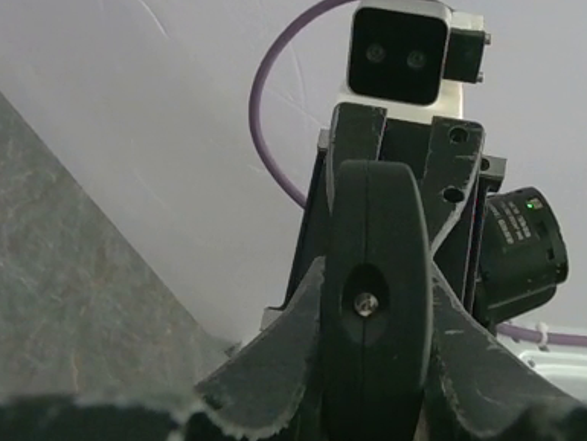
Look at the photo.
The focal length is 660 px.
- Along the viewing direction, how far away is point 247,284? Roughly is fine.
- 80 centimeters
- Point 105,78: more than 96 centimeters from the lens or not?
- no
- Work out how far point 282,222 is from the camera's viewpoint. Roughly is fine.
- 78 centimeters
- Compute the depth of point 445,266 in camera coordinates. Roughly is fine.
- 24 centimeters
